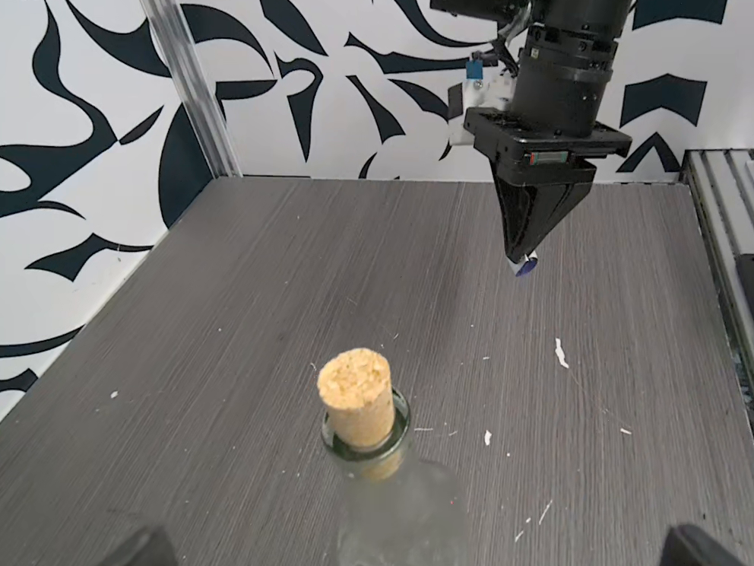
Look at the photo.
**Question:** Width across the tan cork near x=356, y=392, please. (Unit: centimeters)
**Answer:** 1.9 cm

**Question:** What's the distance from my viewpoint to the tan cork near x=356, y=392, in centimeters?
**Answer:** 14.8 cm

